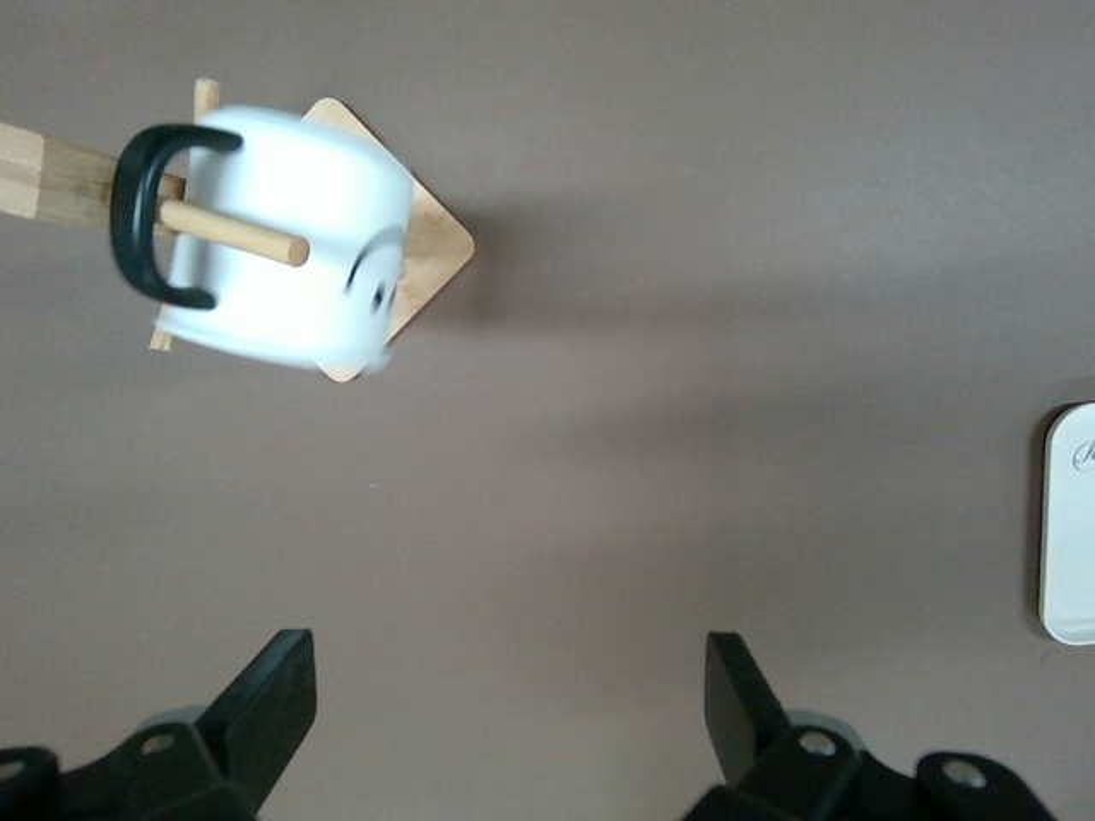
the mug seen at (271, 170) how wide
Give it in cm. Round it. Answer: Somewhere near 10 cm.
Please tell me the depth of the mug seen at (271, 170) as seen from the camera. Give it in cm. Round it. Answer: It's about 23 cm away.
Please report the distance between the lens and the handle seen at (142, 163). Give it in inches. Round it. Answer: About 8 in.
